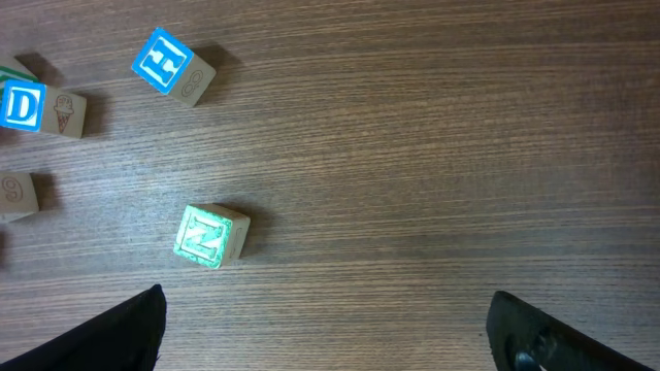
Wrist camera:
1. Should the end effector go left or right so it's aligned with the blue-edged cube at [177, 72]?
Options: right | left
left
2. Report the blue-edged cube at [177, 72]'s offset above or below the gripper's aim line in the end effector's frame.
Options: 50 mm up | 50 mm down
50 mm up
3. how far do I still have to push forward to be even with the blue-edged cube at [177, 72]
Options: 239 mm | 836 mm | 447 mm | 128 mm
128 mm
